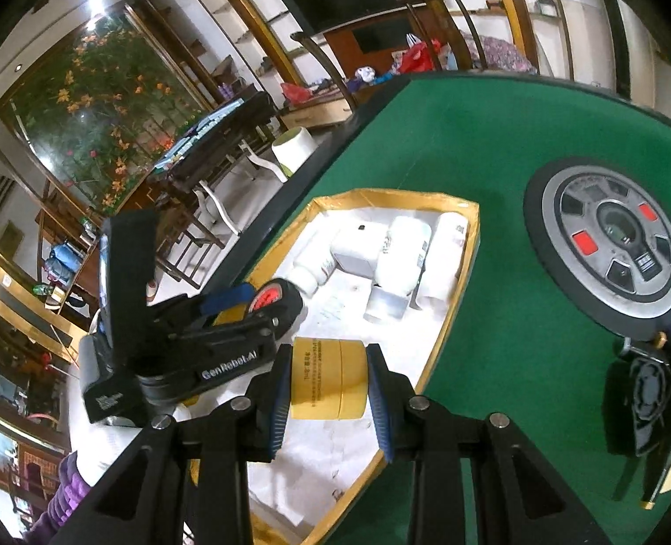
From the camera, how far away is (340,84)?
1105mm

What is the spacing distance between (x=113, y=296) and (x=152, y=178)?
2021 mm

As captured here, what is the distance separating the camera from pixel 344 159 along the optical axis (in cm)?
39.2

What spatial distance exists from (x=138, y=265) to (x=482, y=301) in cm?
22.7

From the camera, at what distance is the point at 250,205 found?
208.0 cm

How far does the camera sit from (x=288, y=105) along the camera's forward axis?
232.7cm

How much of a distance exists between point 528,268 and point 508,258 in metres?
0.02

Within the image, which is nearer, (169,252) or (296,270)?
(296,270)

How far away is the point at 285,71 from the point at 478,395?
2.99 metres

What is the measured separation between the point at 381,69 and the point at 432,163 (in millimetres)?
2243

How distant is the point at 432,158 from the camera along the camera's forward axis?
30.9 centimetres

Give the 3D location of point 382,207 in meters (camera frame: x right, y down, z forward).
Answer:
(0.044, -0.061, 0.246)

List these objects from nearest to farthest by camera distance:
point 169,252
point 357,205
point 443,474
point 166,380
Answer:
point 443,474, point 166,380, point 357,205, point 169,252

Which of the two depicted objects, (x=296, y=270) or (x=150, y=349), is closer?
(x=150, y=349)

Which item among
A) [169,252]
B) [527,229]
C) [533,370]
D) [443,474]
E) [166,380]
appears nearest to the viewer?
[443,474]

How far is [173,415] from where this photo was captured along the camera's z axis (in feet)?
0.39

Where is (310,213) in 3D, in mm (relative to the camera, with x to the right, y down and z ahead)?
(-27, -66, 298)

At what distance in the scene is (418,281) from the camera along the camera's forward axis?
193 millimetres

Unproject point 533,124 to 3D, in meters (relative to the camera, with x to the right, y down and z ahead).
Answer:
(0.288, -0.217, 0.269)

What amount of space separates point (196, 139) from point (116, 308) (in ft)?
5.54

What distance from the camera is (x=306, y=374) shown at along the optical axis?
0.11m

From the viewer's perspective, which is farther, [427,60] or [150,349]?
[427,60]

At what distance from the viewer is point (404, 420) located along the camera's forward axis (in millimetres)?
72
